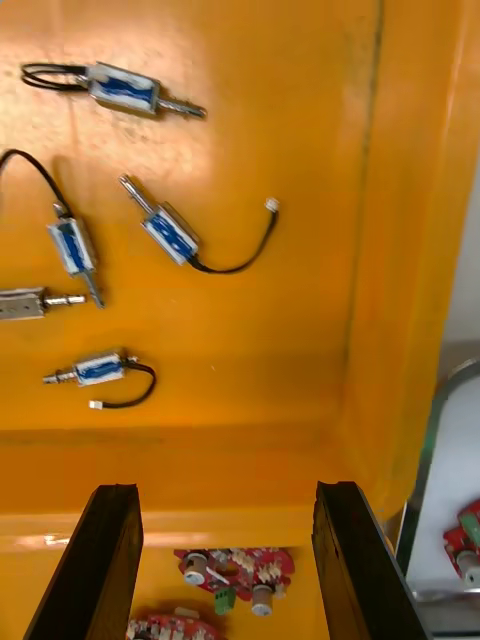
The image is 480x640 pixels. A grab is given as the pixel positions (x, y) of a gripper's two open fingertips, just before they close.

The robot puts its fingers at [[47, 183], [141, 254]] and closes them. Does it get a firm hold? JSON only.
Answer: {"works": false, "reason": "slips"}

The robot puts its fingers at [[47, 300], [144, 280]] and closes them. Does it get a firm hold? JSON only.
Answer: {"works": false, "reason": "blocked"}

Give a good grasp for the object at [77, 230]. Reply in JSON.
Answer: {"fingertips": [[49, 255], [114, 241]]}

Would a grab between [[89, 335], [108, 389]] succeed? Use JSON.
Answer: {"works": true}

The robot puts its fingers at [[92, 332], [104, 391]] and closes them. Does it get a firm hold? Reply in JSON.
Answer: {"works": true}

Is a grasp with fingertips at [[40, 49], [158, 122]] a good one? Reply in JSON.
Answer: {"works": false, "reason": "slips"}

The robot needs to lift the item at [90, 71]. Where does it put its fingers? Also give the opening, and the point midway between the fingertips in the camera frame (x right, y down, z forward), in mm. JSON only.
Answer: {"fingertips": [[109, 132], [122, 43]], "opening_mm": 40, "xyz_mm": [-56, -107, 190]}

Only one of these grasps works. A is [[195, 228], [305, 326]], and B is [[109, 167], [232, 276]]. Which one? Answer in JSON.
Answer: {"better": "B", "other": "finger_hits_object"}

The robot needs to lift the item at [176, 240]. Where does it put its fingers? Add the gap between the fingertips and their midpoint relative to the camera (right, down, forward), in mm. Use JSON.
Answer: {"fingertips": [[145, 251], [197, 206]], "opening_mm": 38, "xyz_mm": [-32, -44, 214]}

